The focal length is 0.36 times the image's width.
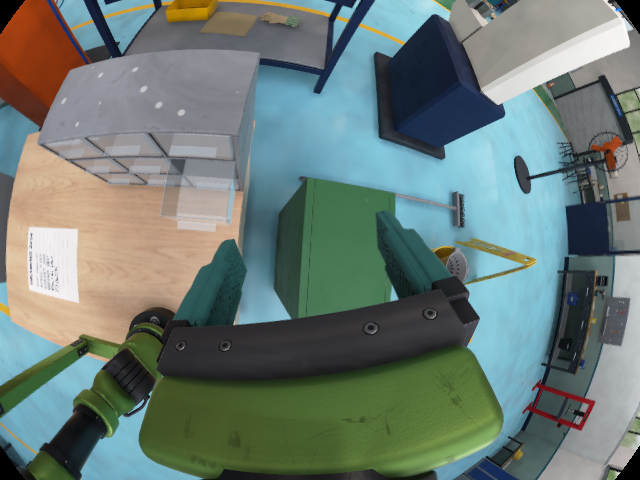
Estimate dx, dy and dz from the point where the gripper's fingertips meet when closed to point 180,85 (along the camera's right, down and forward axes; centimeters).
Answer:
(-18.7, -21.8, 7.4)

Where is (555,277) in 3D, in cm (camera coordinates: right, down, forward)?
(423.9, 67.5, 251.6)

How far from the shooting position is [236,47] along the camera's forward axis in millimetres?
898

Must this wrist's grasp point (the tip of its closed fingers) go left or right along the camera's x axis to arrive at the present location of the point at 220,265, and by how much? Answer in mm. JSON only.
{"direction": "left", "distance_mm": 48}

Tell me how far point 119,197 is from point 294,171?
911 millimetres

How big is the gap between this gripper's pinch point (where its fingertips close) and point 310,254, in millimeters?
432

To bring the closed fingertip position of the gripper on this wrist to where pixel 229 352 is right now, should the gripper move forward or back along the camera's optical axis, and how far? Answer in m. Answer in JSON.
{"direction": "back", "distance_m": 0.096}

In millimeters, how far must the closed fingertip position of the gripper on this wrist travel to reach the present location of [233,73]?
283

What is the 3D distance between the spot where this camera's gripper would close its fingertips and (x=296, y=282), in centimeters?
47.5

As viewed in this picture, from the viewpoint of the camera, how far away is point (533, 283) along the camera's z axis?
2.105 m

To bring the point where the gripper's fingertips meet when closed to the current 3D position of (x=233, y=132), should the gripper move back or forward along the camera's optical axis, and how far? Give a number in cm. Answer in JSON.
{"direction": "forward", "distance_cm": 9.8}

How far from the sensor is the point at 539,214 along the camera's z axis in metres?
2.246

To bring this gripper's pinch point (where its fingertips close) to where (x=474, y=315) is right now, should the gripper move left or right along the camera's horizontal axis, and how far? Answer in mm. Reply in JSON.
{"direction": "right", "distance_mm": 61}

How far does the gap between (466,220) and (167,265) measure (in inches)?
77.39

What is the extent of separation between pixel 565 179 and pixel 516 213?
13.913 ft

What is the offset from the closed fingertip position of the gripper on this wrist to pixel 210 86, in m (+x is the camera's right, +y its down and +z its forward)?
(-0.142, -0.213, 0.088)

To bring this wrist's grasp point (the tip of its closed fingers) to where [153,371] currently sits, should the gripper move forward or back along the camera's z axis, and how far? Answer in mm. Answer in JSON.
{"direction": "forward", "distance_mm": 154}

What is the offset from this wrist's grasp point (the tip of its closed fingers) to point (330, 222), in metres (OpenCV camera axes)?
(0.036, -0.048, 0.450)

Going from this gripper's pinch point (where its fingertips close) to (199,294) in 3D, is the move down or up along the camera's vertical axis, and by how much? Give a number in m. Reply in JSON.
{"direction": "down", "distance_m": 0.024}

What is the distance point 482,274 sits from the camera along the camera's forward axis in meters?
1.675
